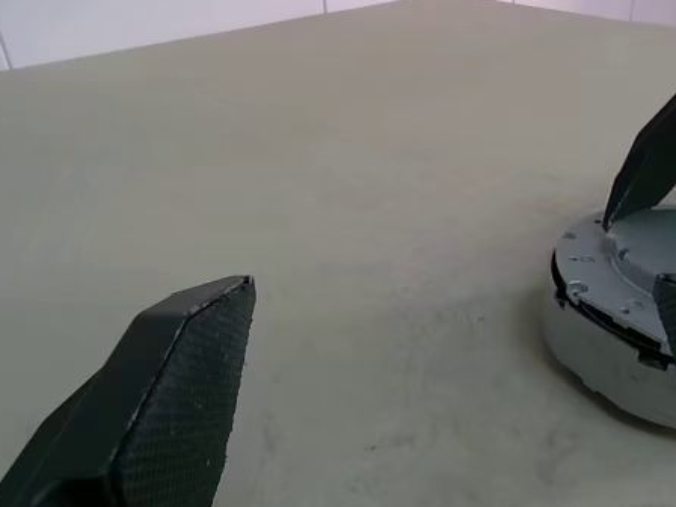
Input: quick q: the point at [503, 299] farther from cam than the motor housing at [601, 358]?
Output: Yes
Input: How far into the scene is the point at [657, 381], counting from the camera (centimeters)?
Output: 16.4
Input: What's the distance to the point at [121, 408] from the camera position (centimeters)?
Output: 6.5
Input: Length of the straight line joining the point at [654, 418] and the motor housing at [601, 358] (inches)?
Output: 0.9
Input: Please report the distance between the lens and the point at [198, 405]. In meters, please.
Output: 0.079
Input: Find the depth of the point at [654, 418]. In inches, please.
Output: 6.8
